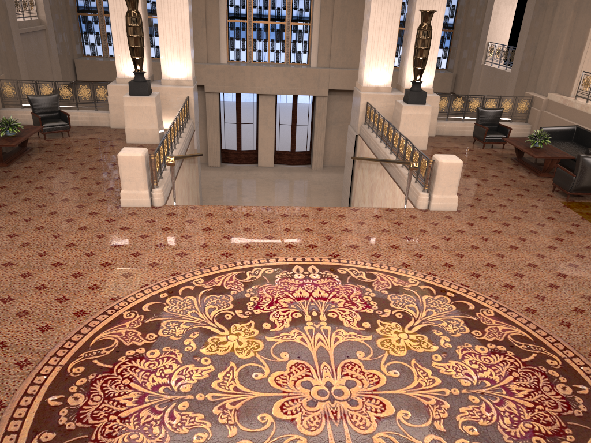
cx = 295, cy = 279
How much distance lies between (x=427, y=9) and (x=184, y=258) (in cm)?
900

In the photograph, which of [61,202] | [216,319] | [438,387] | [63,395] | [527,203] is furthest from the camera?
[527,203]

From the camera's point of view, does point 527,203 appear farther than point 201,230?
Yes

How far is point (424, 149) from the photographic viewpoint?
11529 millimetres

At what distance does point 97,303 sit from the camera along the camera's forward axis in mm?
5398

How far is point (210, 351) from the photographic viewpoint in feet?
15.7

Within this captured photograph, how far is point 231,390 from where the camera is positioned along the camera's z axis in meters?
4.33

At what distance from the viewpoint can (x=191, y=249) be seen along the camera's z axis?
662 cm

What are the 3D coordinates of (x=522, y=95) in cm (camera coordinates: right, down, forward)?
(636, -518, 1428)

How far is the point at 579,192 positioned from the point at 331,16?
1213 centimetres

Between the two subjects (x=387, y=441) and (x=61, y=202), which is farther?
(x=61, y=202)

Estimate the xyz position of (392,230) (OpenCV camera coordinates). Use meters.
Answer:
(1.43, -0.72, 7.45)

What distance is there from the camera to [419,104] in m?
11.2

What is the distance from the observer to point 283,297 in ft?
18.7

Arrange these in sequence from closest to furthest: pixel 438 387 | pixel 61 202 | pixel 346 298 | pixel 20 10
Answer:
pixel 438 387 → pixel 346 298 → pixel 61 202 → pixel 20 10

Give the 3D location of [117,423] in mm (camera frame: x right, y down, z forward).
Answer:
(-1382, 1113, 3947)

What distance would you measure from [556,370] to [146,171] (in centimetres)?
603

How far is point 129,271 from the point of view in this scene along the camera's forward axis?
603cm

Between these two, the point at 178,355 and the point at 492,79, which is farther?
the point at 492,79

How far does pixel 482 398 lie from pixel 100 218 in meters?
5.68

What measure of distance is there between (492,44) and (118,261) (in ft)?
50.3

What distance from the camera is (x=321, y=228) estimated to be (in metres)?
7.41

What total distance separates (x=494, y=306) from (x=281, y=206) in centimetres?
371
